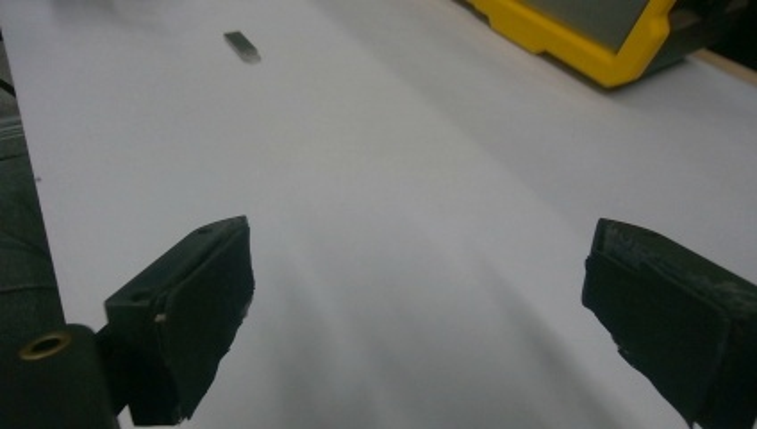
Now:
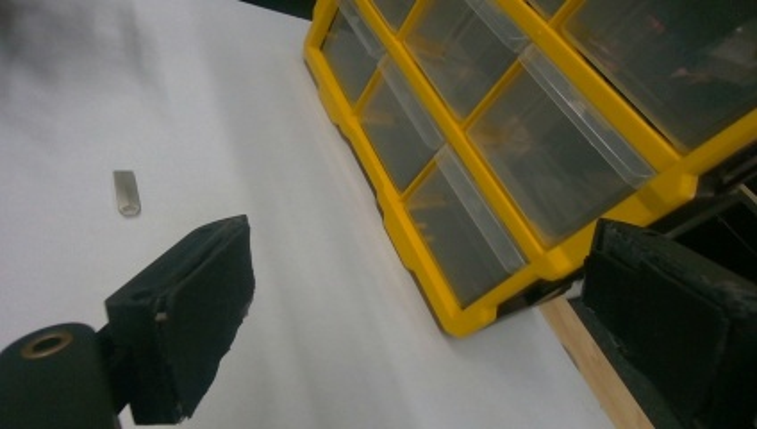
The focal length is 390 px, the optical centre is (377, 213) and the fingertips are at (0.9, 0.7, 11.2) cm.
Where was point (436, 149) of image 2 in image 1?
out of view
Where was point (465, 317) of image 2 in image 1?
[626, 52]
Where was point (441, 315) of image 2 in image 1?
[596, 71]
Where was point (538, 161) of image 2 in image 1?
out of view
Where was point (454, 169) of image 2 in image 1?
out of view
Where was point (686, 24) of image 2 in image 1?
out of view
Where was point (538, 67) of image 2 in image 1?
out of view
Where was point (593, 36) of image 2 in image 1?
out of view
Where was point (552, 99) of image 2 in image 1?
out of view
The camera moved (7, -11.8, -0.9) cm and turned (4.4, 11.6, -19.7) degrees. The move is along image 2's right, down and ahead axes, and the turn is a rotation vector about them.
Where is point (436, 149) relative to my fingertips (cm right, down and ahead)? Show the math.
Match in image 1: out of view, so can't triangulate
Depth ≈ 33.2 cm
Right of the camera = (x − centre x) × depth / focal length = (436 − 377) × 33.2 / 390 = 5.0 cm
Down from the camera = (y − centre y) × depth / focal length = (149 − 213) × 33.2 / 390 = -5.4 cm
Offset = (right, down, depth) − fingertips = (5.0, -5.4, 33.2) − (0.9, 0.7, 11.2) = (4.1, -6.1, 22.0) cm
Would closing now pinch that exact spot? no
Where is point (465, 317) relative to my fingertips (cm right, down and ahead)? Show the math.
Match in image 1: (626, 52)
Lens distortion: small
With the camera's turn undone = (626, 52) rotated by (-4.4, -11.6, 19.7) degrees = (553, 169)
Disparity in y = 169 − 317 = -148 px
Pixels from centre = 169 − 213 = -44 px
Depth = (focal length × move down − pixels from centre × move ahead) / disparity = (390 × (-11.8) − (-44) × (-0.9)) / (-148) = (-4602 − 39.6) / (-148) = -4641.6 / (-148) = 31.4 cm
Right of the camera = (x − centre x) × depth / focal length = (465 − 377) × 31.4 / 390 = 7.1 cm
Down from the camera = (y − centre y) × depth / focal length = (317 − 213) × 31.4 / 390 = 8.4 cm
Offset = (right, down, depth) − fingertips = (7.1, 8.4, 31.4) − (0.9, 0.7, 11.2) = (6.2, 7.7, 20.2) cm
Would closing now pinch that exact spot? no
